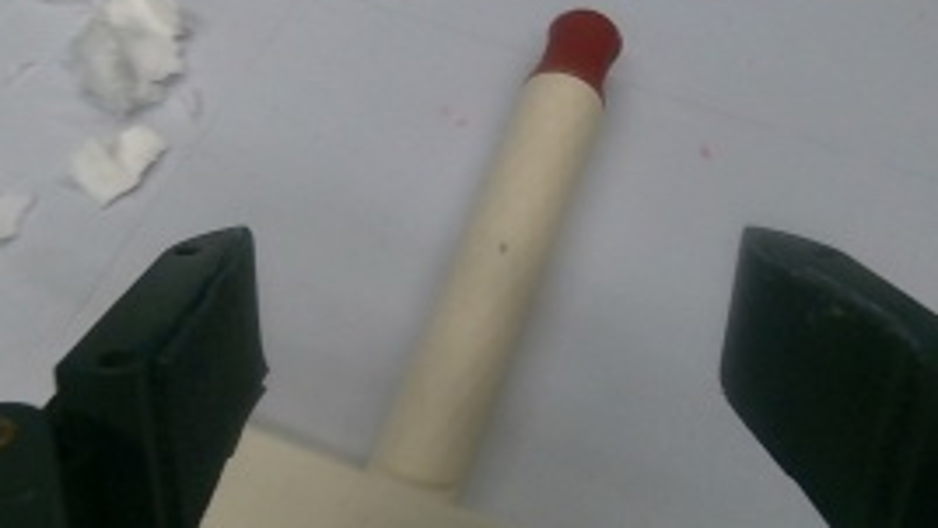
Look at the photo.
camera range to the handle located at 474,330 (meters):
0.183
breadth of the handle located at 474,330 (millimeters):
20
